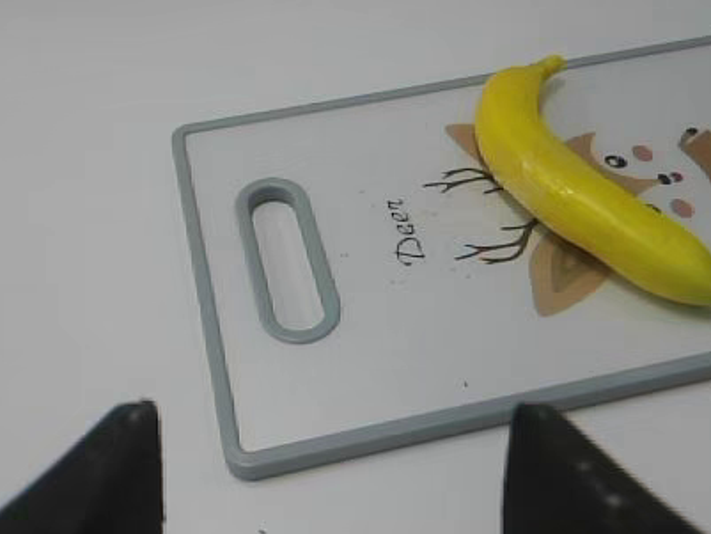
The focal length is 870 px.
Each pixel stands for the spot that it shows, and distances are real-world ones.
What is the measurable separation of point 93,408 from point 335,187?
0.582 ft

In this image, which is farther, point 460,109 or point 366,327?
point 460,109

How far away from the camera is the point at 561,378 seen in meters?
0.408

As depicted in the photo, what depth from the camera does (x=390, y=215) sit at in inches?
18.54

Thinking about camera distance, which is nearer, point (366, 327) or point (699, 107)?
point (366, 327)

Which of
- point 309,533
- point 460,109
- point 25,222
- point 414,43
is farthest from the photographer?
point 414,43

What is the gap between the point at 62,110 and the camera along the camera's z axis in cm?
53.1

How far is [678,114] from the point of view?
52.4 centimetres

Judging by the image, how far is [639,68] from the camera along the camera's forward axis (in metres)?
0.551

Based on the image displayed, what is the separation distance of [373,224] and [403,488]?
148 mm

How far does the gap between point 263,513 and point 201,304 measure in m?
0.112

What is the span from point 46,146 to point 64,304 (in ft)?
0.402

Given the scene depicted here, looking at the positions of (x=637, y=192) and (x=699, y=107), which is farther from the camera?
(x=699, y=107)

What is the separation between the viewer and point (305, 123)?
1.703 feet

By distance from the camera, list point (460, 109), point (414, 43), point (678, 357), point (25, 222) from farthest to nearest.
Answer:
point (414, 43) > point (460, 109) > point (25, 222) > point (678, 357)

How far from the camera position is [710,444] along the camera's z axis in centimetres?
39.6

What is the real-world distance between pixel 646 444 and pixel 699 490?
0.090 ft

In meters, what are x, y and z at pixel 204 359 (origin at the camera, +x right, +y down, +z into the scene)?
(-0.073, 0.044, 0.417)

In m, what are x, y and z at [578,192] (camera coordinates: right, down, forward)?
(0.110, -0.037, 0.435)

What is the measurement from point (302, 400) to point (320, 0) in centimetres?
32.4

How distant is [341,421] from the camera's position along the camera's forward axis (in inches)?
15.41

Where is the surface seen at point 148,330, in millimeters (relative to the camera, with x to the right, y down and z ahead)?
(-103, 32, 427)

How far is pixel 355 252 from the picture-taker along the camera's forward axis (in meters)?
0.455
